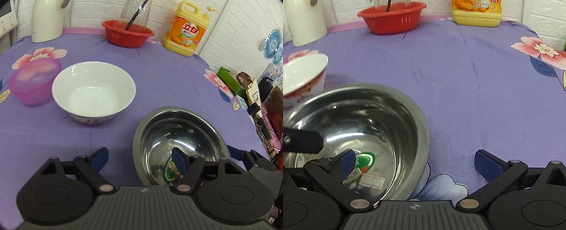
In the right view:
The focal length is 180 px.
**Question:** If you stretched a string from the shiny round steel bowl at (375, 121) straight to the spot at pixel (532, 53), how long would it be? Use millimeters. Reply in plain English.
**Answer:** The shiny round steel bowl at (375, 121) and the spot at pixel (532, 53) sit about 321 mm from each other.

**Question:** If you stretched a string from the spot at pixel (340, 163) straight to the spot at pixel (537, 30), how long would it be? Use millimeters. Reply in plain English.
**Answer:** The spot at pixel (340, 163) and the spot at pixel (537, 30) sit about 706 mm from each other.

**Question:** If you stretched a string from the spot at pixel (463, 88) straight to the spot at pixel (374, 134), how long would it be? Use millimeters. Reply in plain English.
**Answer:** The spot at pixel (463, 88) and the spot at pixel (374, 134) sit about 129 mm from each other.

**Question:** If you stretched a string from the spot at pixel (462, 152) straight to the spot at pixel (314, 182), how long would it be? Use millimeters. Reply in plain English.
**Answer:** The spot at pixel (462, 152) and the spot at pixel (314, 182) sit about 123 mm from each other.

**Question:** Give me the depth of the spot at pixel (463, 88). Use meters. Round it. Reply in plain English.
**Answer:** The spot at pixel (463, 88) has a depth from the camera of 0.23 m.

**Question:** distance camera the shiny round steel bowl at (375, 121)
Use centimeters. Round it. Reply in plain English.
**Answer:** The range from the camera to the shiny round steel bowl at (375, 121) is 16 cm.

